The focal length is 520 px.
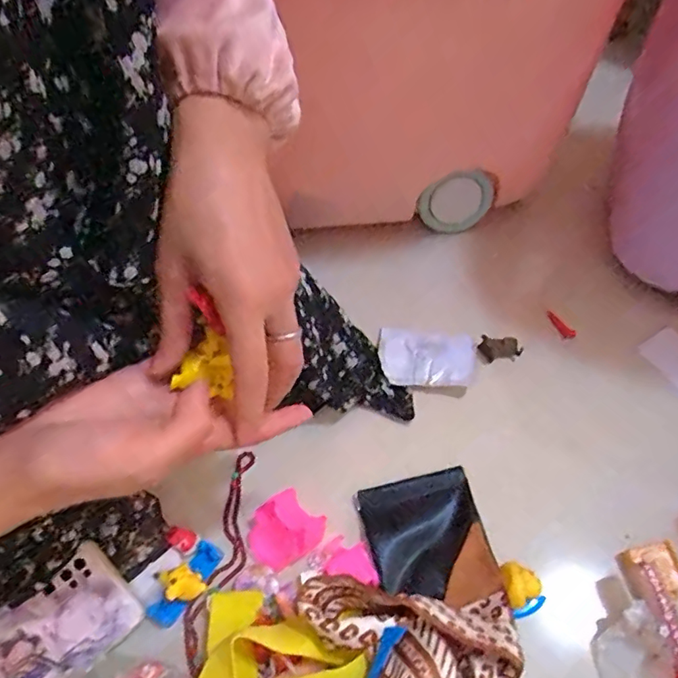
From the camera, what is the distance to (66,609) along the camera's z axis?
14.72 inches

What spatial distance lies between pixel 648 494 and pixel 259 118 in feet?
2.557

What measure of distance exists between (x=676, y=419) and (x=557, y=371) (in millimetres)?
177

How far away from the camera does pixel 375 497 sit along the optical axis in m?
0.439

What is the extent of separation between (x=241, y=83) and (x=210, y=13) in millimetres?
35

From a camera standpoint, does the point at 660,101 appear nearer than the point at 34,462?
No

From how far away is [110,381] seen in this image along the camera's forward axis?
11.77 inches

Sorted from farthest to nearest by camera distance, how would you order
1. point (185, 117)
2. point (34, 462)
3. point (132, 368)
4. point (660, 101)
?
point (660, 101) → point (132, 368) → point (185, 117) → point (34, 462)

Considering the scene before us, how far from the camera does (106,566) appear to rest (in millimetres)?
387

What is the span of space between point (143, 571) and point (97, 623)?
0.044 m

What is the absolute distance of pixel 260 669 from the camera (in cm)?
36.0

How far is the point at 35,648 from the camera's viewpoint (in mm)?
365

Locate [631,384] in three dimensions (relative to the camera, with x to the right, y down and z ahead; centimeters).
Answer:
(39.3, 6.3, 66.7)

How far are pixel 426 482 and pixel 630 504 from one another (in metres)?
0.537

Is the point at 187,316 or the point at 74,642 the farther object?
the point at 74,642

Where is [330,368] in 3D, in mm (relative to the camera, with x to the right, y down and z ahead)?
(-6, 28, 457)

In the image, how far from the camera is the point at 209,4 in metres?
0.271

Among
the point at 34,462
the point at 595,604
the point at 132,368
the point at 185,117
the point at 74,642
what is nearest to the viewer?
the point at 34,462

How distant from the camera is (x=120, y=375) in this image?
30.2 cm

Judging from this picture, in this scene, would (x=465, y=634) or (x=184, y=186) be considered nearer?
(x=184, y=186)

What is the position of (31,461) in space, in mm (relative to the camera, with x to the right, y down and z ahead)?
(-137, 57, 244)

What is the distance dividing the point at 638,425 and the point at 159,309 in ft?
2.236

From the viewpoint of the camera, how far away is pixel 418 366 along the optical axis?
51.0 centimetres
